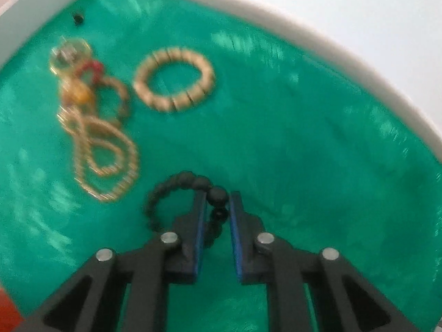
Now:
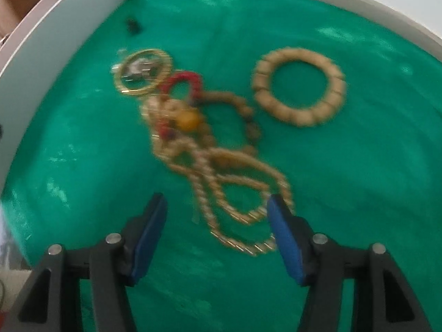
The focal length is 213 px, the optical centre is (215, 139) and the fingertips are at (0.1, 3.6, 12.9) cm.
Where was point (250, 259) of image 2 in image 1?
[98, 204]
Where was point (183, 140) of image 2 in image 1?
[75, 111]
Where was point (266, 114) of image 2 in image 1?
[138, 98]
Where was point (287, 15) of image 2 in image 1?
[190, 23]
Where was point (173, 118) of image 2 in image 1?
[74, 94]
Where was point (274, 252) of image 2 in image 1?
[115, 203]
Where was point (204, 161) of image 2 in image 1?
[84, 127]
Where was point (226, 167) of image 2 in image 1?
[97, 133]
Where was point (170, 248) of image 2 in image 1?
[51, 189]
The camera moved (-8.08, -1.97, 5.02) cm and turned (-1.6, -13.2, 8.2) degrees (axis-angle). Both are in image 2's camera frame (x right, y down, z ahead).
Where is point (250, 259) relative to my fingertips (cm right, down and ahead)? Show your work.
In image 1: (98, 204)
Lens distortion: too large to triangulate
Estimated depth ~ 13.6 cm
Right of the camera ~ 2.5 cm
Down from the camera ~ 8.8 cm
Offset = (right, down, depth) - fingertips = (2.5, 8.8, 13.6) - (0.1, 3.6, 12.9) = (2.4, 5.2, 0.7) cm
Would closing now pinch that exact spot? no
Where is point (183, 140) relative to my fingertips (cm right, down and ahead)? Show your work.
In image 1: (75, 111)
Lens distortion: too large to triangulate
Estimated depth ~ 17.3 cm
Right of the camera = (x - centre x) * depth / focal length = (183 - 215) * 17.3 / 213 = -2.6 cm
Down from the camera = (y - centre y) * depth / focal length = (140 - 139) * 17.3 / 213 = 0.1 cm
Offset = (right, down, depth) - fingertips = (-2.6, 0.1, 17.3) - (0.1, 3.6, 12.9) = (-2.7, -3.5, 4.4) cm
Would closing now pinch that exact spot? no
